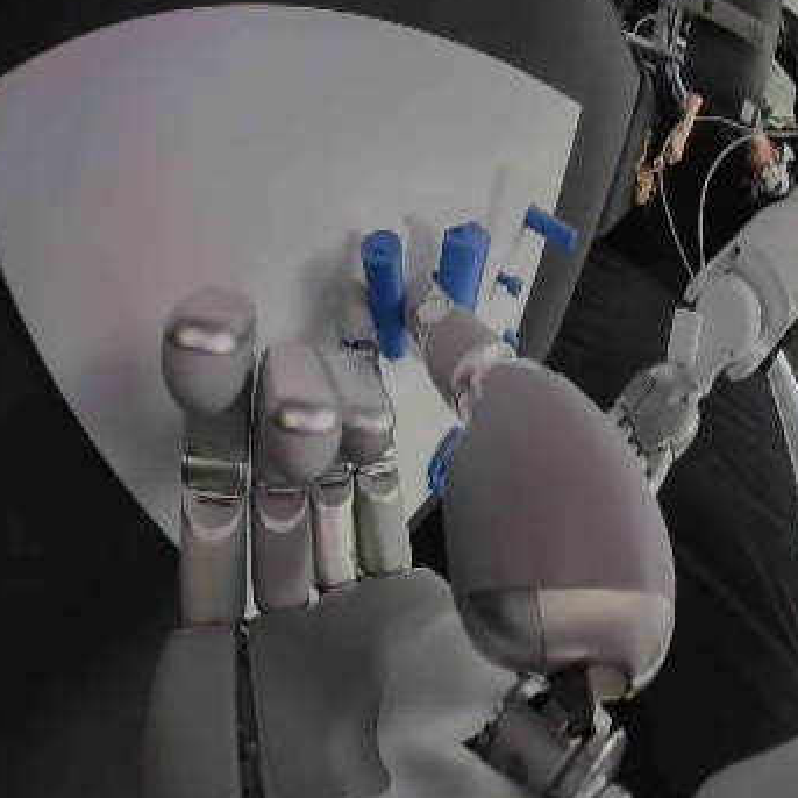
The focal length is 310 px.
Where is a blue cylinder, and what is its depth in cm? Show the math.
Pixel: (464, 247)
Edge pixels: (440, 260), (481, 269)
Size in the image = sqrt((481 - 440)^2 + (269 - 260)^2) = 42 px
True size ≈ 2.0 cm
Depth = focal length * true size / size in the image = 310 * 2.0 / 42 = 14.8 cm
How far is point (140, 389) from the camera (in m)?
0.080
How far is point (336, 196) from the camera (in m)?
0.107
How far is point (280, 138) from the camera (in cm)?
8.1
